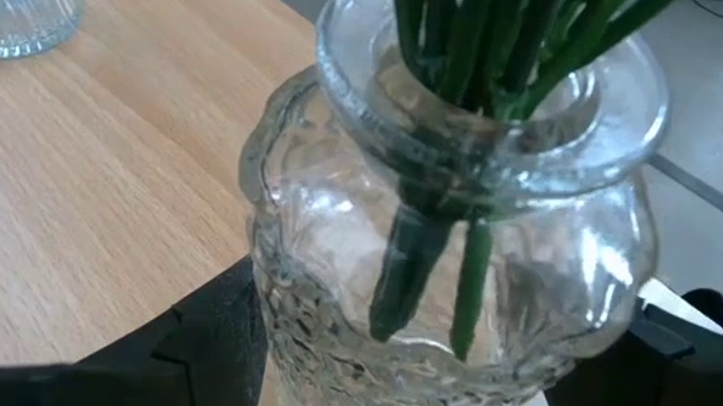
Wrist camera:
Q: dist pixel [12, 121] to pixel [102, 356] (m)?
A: Pixel [102, 356] lies at a distance from pixel [12, 121] of about 0.19 m.
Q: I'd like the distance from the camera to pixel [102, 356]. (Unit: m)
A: Pixel [102, 356] appears at a camera distance of 0.06 m.
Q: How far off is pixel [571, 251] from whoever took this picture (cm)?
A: The depth of pixel [571, 251] is 6 cm.
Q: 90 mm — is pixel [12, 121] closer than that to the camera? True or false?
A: False
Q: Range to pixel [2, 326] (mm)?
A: From where the picture was taken, pixel [2, 326] is about 151 mm away.
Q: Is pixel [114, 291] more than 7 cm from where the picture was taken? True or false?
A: True
